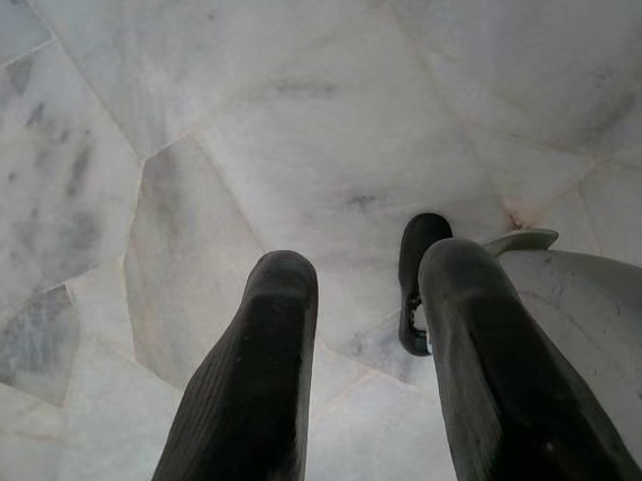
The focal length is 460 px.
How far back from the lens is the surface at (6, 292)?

I'd estimate 715 mm.

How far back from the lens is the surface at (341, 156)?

I'd estimate 639 mm.

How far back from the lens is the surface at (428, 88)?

I'd estimate 616 mm.

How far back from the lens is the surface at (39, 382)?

I'd estimate 727 mm.

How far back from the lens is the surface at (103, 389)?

I'd estimate 716 mm.

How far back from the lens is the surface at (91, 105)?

I'd estimate 673 mm.

